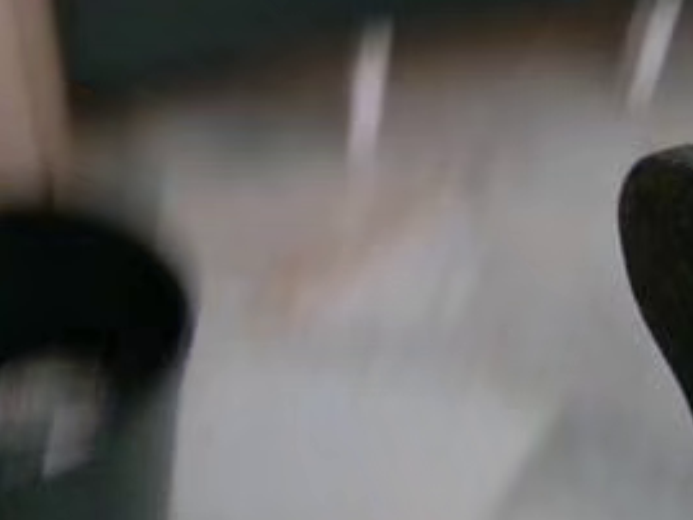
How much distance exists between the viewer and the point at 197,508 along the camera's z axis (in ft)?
3.246

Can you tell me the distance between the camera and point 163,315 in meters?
0.843

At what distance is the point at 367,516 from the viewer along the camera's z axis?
3.270 ft

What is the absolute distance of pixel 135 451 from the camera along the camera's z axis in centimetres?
77.1

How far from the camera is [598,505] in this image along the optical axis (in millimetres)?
1025

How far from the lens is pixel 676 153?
0.099 m

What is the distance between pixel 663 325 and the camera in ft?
0.336

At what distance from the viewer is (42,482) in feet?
2.450
